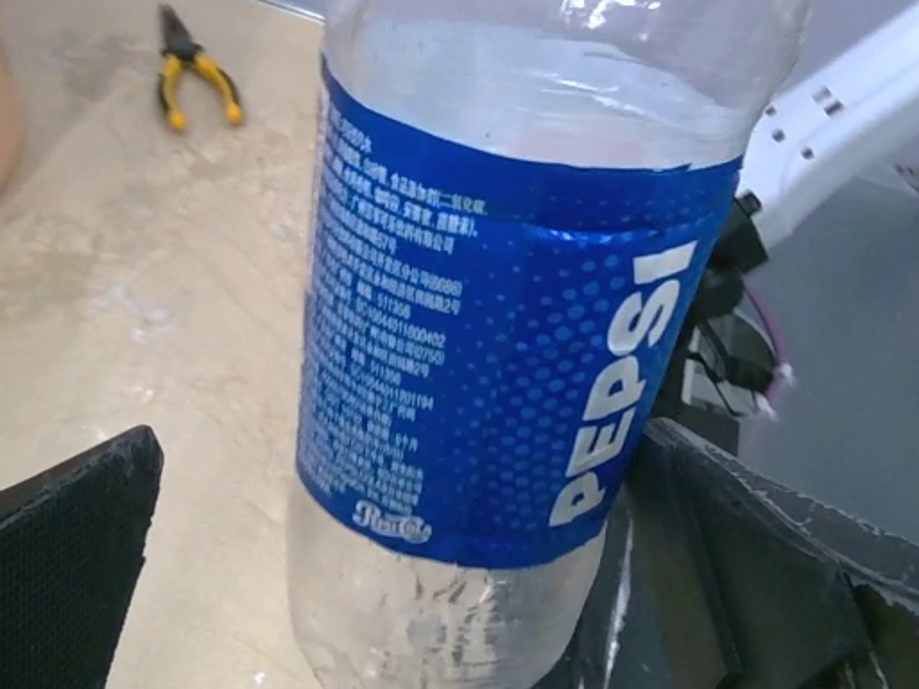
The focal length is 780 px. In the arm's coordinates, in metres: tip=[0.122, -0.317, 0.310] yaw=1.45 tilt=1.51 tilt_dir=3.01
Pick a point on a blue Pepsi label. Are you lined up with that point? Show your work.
Blue Pepsi label: pixel (516, 323)
Going straight down, the gripper lands at: (405, 433)
Gap right in the picture ≈ 0.010 m
Gap up in the picture ≈ -0.013 m (as if seen from straight overhead; perspective puts the point's pixel above the landing spot)
Picture right, in the arm's axes = (cos(yaw), sin(yaw)) = (cos(1.45), sin(1.45)) = (0.121, 0.993)
Picture up, in the arm's axes = (-sin(yaw), cos(yaw)) = (-0.993, 0.121)
Move = gap right × picture right + gap up × picture up = 0.010 × (0.121, 0.993) + (-0.013) × (-0.993, 0.121) = (0.014, 0.008) m
Goal = tip + move = (0.122, -0.317) + (0.014, 0.008) = (0.136, -0.309) m
Distance to move = √(0.014² + 0.008²) = 0.016 m
Lined up (within 0.02 m)? 0.016 < 0.02, so yes
